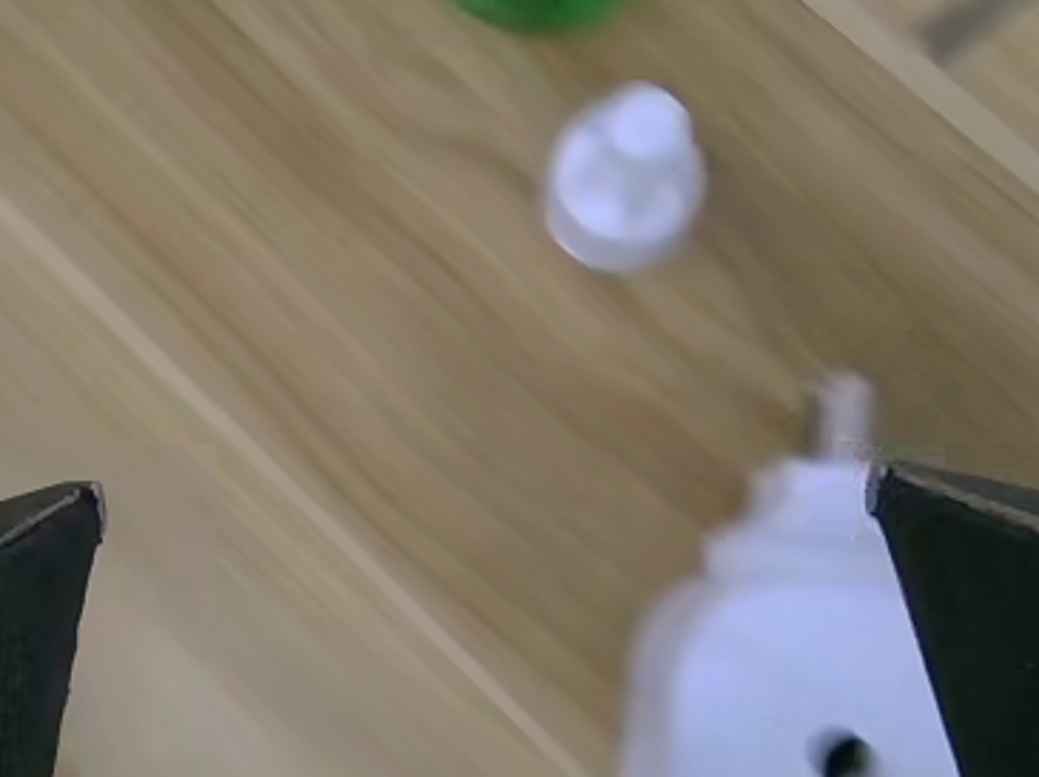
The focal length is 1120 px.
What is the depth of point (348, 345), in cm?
21.2
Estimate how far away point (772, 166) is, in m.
0.22
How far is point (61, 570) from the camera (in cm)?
9.2
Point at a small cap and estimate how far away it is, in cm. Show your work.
Pixel: (627, 180)
Edges: (547, 177), (704, 177)
Apparent size = 704 − 547 = 157 px
Real size ≈ 2.8 cm
Depth = focal length × real size / apparent size = 1120 × 2.8 / 157 = 20.0 cm
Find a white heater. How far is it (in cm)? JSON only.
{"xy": [815, 752], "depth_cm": 16.3}
